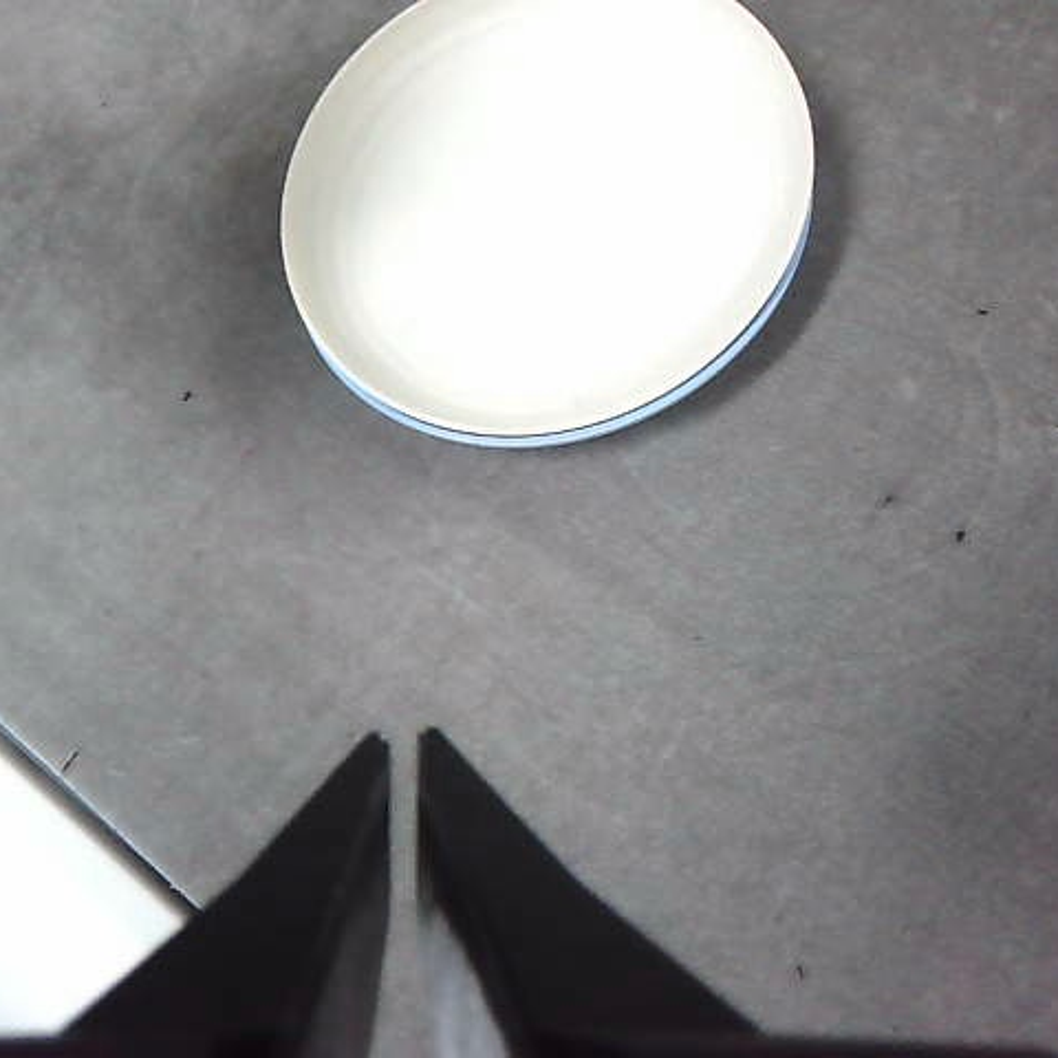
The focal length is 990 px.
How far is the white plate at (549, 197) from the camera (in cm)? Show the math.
Real size ≈ 19.8 cm
Edges: (283, 222), (807, 222)
Size in pixels = 807 - 283 = 524 px
Depth = focal length × real size / size in pixels = 990 × 19.8 / 524 = 37.4 cm
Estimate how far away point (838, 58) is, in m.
0.399
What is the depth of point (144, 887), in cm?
36.0
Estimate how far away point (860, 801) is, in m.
0.310
